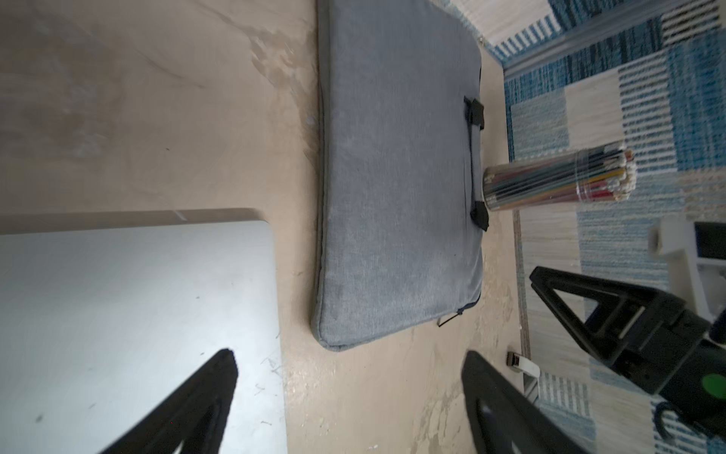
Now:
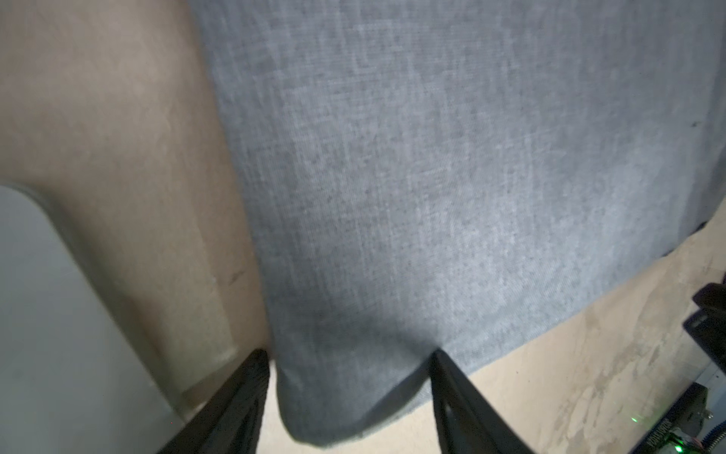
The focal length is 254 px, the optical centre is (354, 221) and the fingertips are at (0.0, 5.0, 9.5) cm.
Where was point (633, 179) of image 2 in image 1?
[436, 268]
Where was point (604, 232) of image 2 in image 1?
[428, 286]
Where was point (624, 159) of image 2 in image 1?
[431, 259]
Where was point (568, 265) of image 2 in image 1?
[416, 295]
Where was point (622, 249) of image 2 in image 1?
[437, 298]
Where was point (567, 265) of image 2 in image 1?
[415, 294]
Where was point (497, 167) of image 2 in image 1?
[393, 251]
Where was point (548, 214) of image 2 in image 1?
[408, 271]
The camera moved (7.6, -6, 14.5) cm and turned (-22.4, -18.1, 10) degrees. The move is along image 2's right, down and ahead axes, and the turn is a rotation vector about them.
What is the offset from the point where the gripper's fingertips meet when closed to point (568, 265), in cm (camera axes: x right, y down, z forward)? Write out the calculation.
Match in image 1: (416, 295)
Lens distortion: small, but non-square pixels can throw off triangulation
Depth by eye ≈ 10.1 cm
Right of the camera ≈ 8.6 cm
Down from the camera ≈ 1.6 cm
Offset = (right, down, depth) - fingertips = (8.6, 1.6, 10.1) - (0.0, 5.0, 9.5) = (8.6, -3.4, 0.6) cm
Would closing now pinch that exact spot? no
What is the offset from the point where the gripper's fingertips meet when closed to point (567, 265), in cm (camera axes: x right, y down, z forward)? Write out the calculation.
Match in image 1: (415, 294)
Lens distortion: small, but non-square pixels can throw off triangulation
Depth by eye ≈ 10.1 cm
Right of the camera ≈ 8.5 cm
Down from the camera ≈ 1.6 cm
Offset = (right, down, depth) - fingertips = (8.5, 1.6, 10.1) - (0.0, 5.0, 9.5) = (8.5, -3.4, 0.6) cm
Would closing now pinch that exact spot? no
